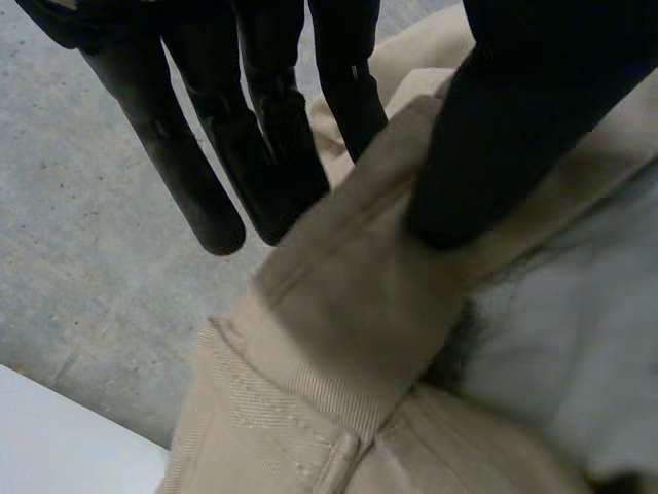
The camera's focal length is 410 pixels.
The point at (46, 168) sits 15.5 inches from the camera.
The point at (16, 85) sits 15.1 inches from the camera.
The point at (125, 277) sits 16.5 inches from the camera.
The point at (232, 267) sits 17.7 inches from the camera.
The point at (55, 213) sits 15.7 inches from the camera.
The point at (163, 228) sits 16.8 inches from the camera.
